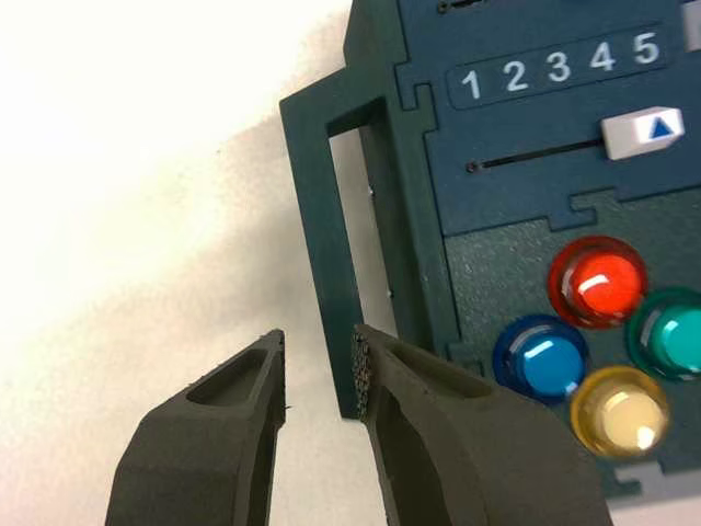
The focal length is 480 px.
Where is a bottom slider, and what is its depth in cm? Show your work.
Position in the image: (642, 132)
Opposite edges: (638, 110), (649, 153)
Span in the image = sqrt((649 - 638)^2 + (153 - 110)^2) = 44 px
Real span ≈ 1.5 cm
Depth = focal length * real span / span in the image = 480 * 1.5 / 44 = 16.4 cm
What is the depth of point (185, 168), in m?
0.258
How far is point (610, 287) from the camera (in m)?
0.159
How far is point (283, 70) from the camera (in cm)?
25.4
